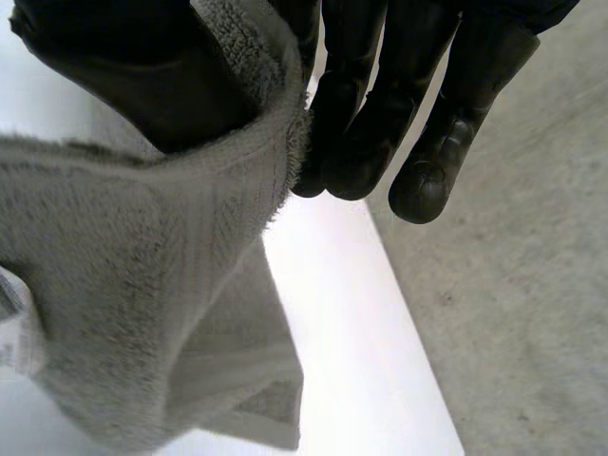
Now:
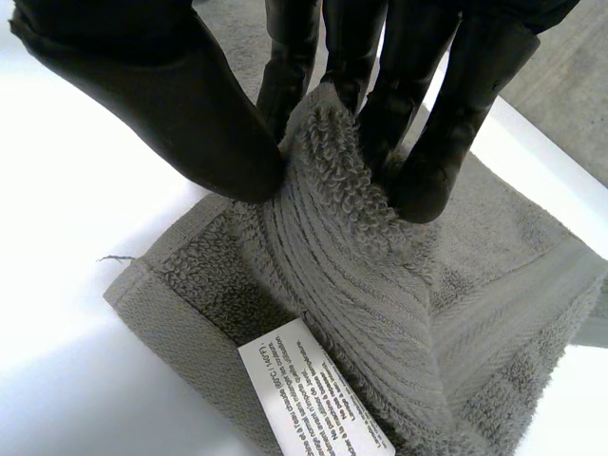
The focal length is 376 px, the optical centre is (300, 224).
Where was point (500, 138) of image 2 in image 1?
[334, 235]
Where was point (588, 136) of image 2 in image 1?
[409, 259]
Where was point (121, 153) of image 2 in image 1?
out of view
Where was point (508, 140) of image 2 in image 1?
[341, 239]
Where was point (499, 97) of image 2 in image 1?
[362, 199]
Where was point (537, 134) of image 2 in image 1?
[374, 242]
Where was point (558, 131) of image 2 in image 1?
[392, 246]
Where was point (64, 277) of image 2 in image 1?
out of view
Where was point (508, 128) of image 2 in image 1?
[348, 230]
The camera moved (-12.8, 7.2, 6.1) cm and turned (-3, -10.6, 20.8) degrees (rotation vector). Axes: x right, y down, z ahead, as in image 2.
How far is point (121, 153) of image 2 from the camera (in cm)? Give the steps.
Same point in image 1: out of view, so can't triangulate
Depth ≈ 25.9 cm
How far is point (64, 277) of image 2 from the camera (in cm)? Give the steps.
Same point in image 1: out of view, so can't triangulate
Depth ≈ 20.4 cm
